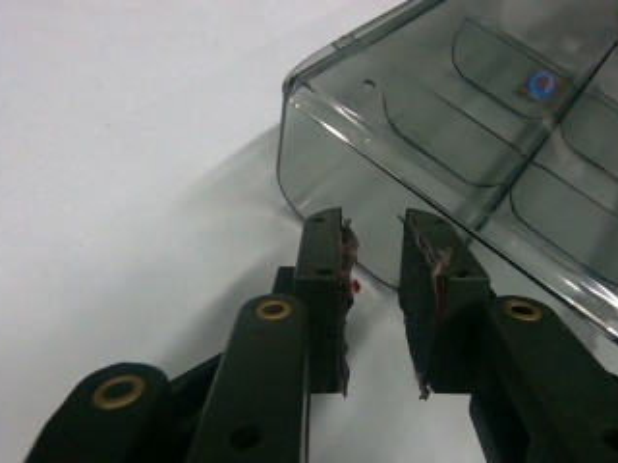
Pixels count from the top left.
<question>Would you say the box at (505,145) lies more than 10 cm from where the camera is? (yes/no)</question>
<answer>Yes</answer>
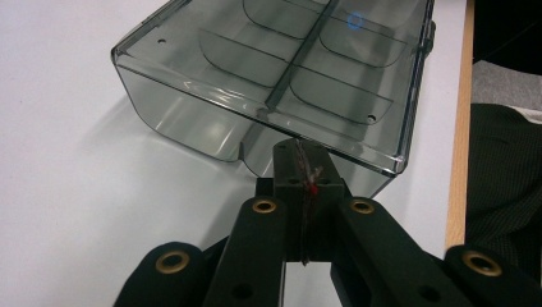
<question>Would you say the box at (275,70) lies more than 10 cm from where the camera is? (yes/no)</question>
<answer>Yes</answer>
